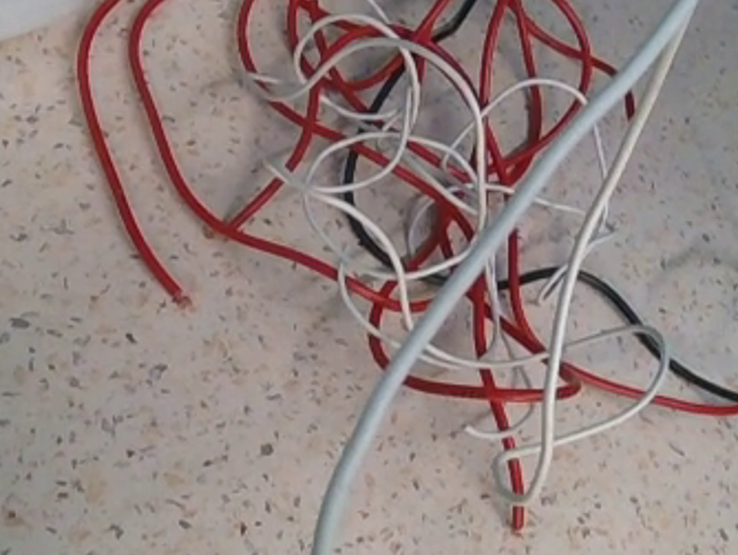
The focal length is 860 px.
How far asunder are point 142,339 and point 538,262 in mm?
143

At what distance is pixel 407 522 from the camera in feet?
0.79

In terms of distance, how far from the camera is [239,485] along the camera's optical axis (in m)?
0.23

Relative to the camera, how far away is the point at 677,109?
378 millimetres

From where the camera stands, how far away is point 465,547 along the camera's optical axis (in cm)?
24.3

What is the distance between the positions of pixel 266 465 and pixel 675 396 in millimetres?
150

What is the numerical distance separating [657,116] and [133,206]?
228mm

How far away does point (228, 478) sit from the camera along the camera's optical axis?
0.23 m

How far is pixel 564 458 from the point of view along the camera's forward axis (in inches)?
10.65

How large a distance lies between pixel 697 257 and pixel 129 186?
0.704ft

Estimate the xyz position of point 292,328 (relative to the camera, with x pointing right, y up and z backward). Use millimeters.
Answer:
(-23, -15, -254)

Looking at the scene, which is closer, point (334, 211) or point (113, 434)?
point (113, 434)

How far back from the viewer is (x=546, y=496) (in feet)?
0.86

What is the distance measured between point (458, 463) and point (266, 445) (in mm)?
59

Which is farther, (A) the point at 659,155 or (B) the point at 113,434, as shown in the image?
(A) the point at 659,155

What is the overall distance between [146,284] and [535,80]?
0.14m

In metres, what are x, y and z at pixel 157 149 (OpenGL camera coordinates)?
(-0.066, 0.040, -0.265)

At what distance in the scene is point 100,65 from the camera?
27.1 centimetres

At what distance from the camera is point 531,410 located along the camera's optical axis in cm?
26.5

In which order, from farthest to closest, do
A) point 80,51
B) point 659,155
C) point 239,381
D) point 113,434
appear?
1. point 659,155
2. point 80,51
3. point 239,381
4. point 113,434

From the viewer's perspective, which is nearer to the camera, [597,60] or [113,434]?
[113,434]

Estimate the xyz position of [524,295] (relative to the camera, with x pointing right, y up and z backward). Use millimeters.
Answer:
(52, -6, -296)

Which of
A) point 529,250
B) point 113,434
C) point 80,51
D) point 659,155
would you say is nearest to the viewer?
point 113,434
